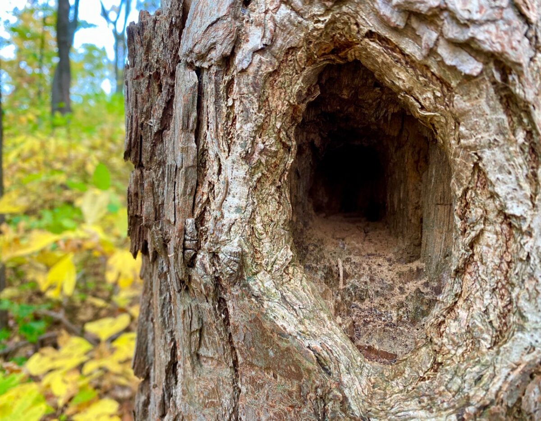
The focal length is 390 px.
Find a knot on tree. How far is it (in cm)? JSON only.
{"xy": [230, 263], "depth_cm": 25.8}
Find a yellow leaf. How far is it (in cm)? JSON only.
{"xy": [59, 357], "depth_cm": 52.3}
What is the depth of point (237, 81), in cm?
26.0
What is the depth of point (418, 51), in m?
0.229
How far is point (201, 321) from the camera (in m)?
0.283
